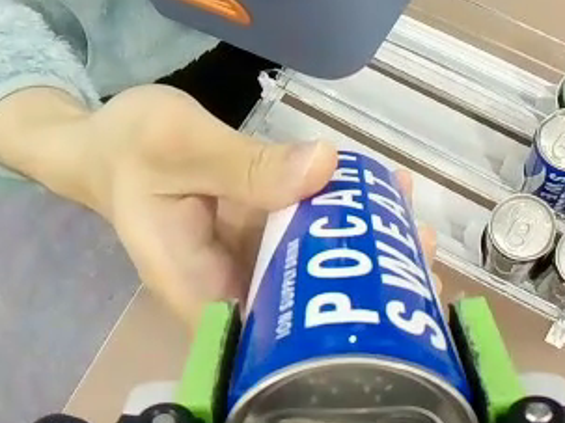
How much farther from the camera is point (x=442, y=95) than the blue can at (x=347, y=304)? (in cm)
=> about 52.4 centimeters
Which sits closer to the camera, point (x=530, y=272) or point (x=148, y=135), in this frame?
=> point (x=148, y=135)
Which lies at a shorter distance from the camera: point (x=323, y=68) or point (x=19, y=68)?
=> point (x=19, y=68)
